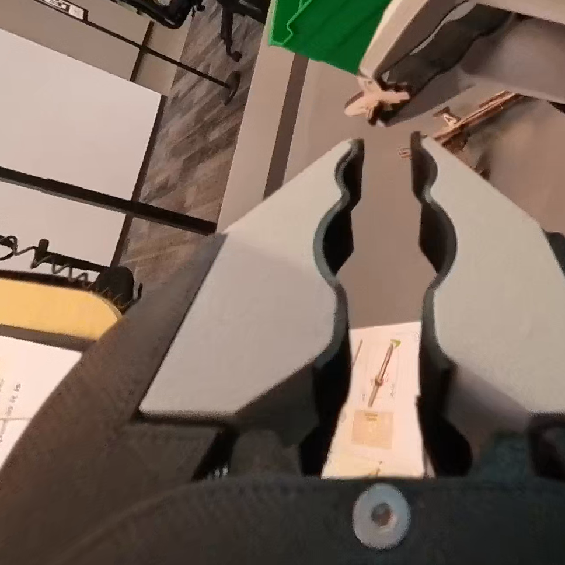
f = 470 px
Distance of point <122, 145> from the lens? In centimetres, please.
approx. 465 cm
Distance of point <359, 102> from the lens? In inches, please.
approx. 6 in
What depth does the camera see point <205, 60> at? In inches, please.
approx. 158 in
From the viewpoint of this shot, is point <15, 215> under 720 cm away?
yep
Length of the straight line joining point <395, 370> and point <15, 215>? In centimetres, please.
approx. 437 cm
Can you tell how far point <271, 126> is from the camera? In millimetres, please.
approx. 632 mm
